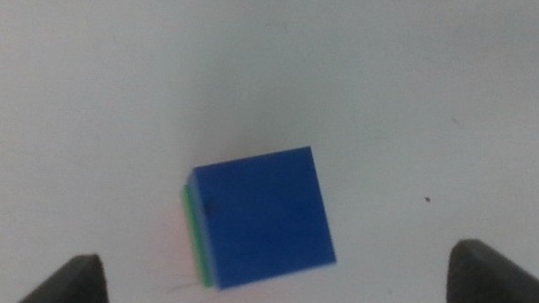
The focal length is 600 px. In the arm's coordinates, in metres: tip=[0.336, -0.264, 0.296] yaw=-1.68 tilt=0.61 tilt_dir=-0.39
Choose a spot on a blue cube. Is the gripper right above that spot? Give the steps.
Blue cube: pixel (255, 207)
Going straight down, the gripper lands at: (224, 277)
Offset right in the picture: about 0.013 m
Offset up in the picture: about 0.028 m
Picture right, in the arm's axes = (cos(yaw), sin(yaw)) = (cos(-1.68), sin(-1.68)) = (-0.109, -0.994)
Picture up, in the arm's axes = (-sin(yaw), cos(yaw)) = (0.994, -0.109)
Move = offset right * picture right + offset up * picture up = 0.013 * (-0.109, -0.994) + 0.028 * (0.994, -0.109) = (0.026, -0.016) m
New position = tip + move = (0.336, -0.264) + (0.026, -0.016) = (0.362, -0.280) m
Distance to move = sqrt(0.026^2 + (-0.016)^2) = 0.031 m
Lined up (within 0.02 m)? 0.031 >= 0.02, so no
